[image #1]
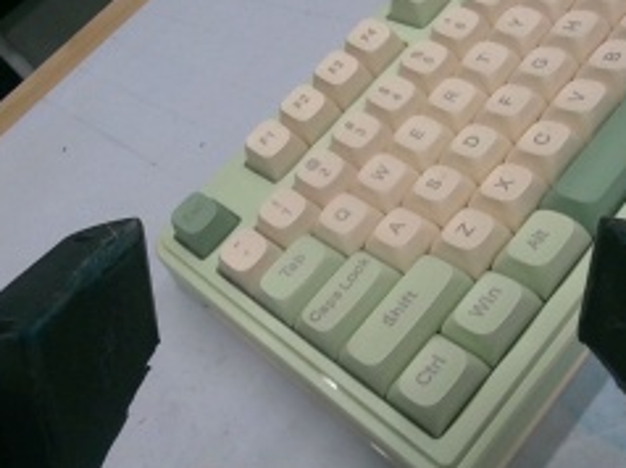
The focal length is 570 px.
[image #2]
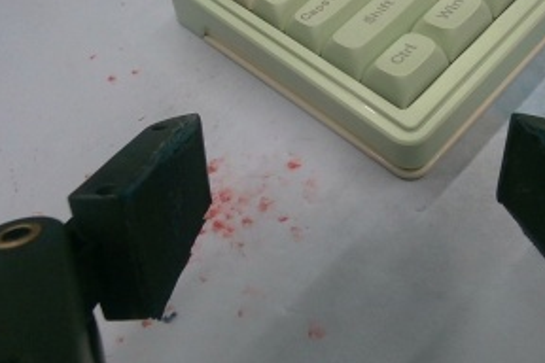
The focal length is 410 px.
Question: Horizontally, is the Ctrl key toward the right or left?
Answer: Right.

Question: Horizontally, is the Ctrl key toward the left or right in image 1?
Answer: Right.

